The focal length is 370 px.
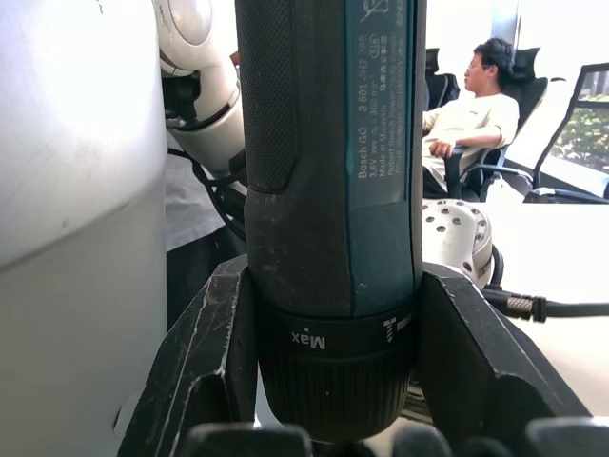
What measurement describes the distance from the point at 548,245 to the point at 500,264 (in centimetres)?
26.0

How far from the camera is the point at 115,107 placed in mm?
134

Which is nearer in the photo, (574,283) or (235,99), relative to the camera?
(235,99)

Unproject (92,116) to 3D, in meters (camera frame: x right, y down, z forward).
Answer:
(-0.072, -0.036, 0.123)

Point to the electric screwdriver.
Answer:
[328,189]

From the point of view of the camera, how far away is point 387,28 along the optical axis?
62mm

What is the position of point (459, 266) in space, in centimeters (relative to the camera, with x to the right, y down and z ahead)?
(8.5, 2.4, 21.0)

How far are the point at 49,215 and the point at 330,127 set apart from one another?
94 mm

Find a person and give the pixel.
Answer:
(467,105)

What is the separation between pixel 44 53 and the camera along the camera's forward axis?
104mm

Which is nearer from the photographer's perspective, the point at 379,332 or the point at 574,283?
the point at 379,332

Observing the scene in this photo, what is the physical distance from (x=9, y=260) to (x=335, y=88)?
9.9 centimetres

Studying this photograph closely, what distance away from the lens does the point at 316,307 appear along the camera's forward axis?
0.07 metres

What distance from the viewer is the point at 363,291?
72 mm

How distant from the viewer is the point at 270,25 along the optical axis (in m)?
0.06

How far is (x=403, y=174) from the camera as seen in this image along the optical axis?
0.07m

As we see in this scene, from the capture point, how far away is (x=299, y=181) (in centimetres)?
6.7

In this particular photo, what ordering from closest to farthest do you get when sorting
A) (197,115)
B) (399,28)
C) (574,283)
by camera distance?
1. (399,28)
2. (197,115)
3. (574,283)

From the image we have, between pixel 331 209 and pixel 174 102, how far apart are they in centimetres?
20.4
